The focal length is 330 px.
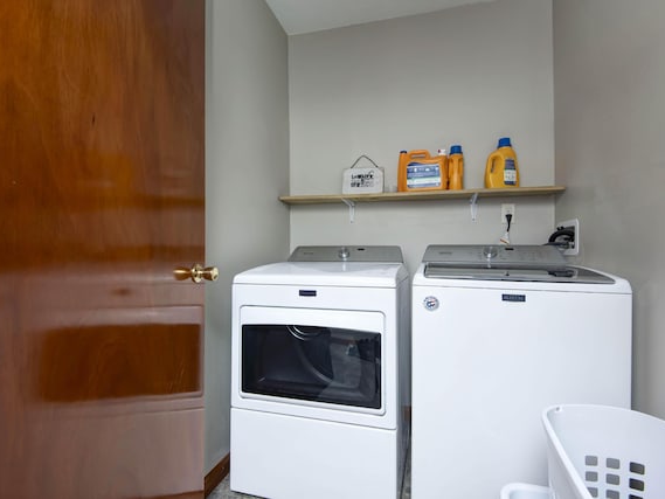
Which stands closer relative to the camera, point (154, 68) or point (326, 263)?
point (154, 68)

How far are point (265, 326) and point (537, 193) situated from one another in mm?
1714

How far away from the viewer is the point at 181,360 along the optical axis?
3.17ft

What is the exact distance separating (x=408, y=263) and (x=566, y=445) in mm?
1342

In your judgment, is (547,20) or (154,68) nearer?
(154,68)

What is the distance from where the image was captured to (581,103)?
1.53 metres

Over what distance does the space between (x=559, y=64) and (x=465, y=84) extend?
502mm

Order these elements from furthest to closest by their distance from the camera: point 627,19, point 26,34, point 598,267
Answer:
point 598,267
point 627,19
point 26,34

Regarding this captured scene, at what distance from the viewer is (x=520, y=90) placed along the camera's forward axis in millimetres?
2000

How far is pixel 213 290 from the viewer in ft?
5.21

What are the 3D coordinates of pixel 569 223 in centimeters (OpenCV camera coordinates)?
(123, -13, 168)

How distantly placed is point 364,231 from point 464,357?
47.2 inches

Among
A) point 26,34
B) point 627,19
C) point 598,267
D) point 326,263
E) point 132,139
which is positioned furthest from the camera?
point 326,263

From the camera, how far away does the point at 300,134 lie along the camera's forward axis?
2402 mm

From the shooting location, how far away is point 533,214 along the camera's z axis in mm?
1992

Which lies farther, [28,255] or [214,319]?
[214,319]

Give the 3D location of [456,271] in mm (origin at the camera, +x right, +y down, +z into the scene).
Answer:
(525, 94, 1378)

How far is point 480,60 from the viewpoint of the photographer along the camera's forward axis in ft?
6.77

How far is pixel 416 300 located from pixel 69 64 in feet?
3.93

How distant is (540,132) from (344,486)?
218 centimetres

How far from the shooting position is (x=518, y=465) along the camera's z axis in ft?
3.95

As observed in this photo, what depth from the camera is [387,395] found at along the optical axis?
1.33 m

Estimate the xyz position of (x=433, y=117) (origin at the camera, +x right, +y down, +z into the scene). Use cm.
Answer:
(66, -87, 215)
